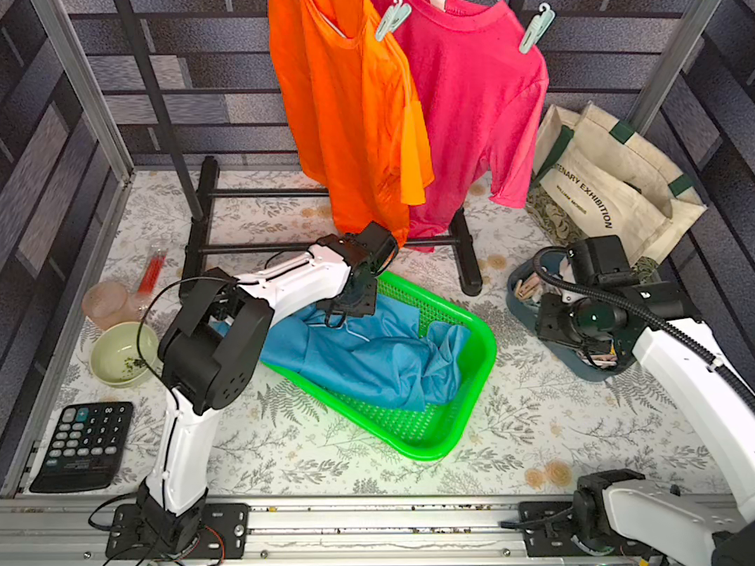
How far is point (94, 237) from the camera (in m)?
1.160
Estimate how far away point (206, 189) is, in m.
1.152
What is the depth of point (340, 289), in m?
0.699
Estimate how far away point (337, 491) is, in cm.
78.9
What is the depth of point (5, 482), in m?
0.846
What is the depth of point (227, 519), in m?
0.762
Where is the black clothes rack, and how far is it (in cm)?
(461, 220), 111.3 cm
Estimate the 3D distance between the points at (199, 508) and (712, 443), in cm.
60.4
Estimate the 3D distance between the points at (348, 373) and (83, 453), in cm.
43.7
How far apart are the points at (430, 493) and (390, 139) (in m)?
0.547
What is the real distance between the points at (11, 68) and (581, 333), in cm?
98.3
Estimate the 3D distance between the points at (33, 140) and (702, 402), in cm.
104.4
